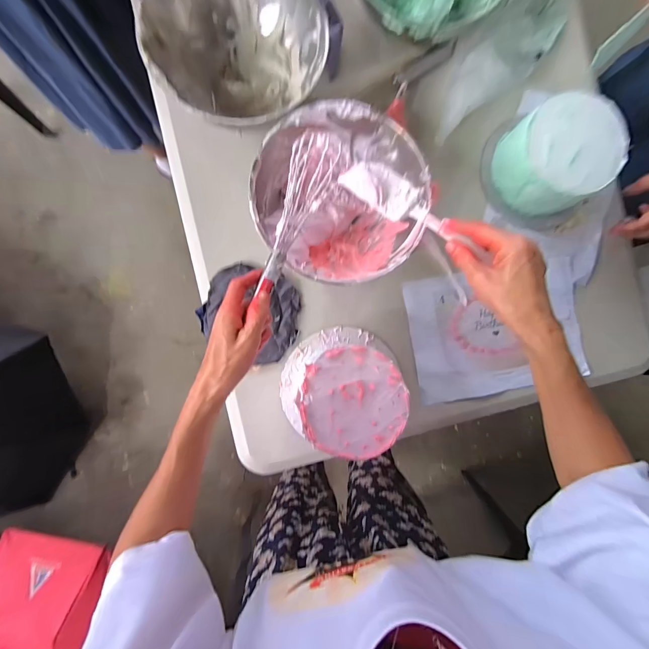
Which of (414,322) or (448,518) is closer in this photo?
(414,322)

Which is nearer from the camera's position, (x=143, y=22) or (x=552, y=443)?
(x=552, y=443)

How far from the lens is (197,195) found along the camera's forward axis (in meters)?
0.481

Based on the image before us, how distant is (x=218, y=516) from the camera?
1156mm

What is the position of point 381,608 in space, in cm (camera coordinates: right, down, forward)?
(3.7, 18.2, 19.7)

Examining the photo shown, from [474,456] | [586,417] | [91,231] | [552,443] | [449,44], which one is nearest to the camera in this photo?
[586,417]

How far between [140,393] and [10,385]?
0.401 m

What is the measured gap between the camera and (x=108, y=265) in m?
1.140

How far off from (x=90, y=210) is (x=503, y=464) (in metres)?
1.828

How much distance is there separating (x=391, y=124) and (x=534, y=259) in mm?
275

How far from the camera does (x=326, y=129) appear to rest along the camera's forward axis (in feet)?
1.459

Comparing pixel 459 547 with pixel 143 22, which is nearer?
pixel 143 22

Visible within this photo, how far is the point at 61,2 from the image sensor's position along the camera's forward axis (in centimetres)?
52.1

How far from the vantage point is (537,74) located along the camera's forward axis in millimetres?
520

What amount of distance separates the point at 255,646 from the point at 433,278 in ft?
1.558

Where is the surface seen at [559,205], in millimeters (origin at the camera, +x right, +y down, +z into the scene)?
(363, -184, 476)

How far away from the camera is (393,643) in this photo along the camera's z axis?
0.187 meters

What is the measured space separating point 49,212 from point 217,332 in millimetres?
1265

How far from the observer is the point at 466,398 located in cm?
50.0

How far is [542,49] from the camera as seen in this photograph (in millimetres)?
512

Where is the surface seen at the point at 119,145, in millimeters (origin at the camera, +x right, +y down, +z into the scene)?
(-559, -489, 841)

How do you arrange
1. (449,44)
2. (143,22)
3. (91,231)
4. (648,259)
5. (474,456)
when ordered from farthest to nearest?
1. (474,456)
2. (91,231)
3. (648,259)
4. (449,44)
5. (143,22)

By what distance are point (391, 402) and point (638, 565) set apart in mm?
247
